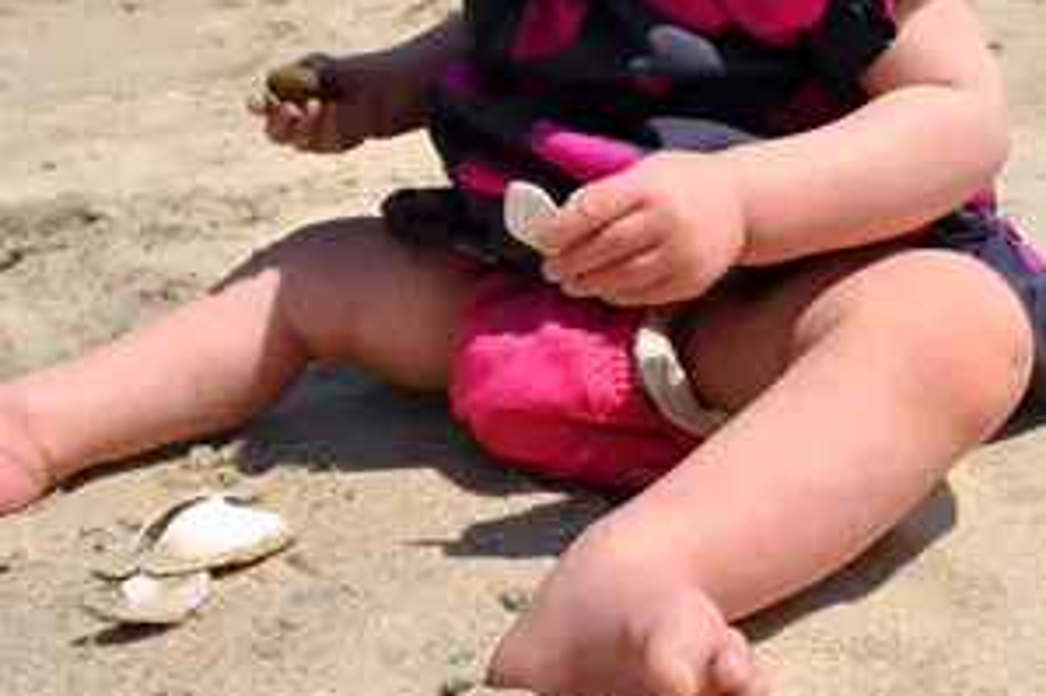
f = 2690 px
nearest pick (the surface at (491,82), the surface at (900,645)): The surface at (900,645).
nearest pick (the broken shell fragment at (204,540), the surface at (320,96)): The broken shell fragment at (204,540).
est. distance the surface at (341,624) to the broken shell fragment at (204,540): 3.3 inches.
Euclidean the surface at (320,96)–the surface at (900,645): 17.0 inches.
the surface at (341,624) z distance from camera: 39.7 inches.
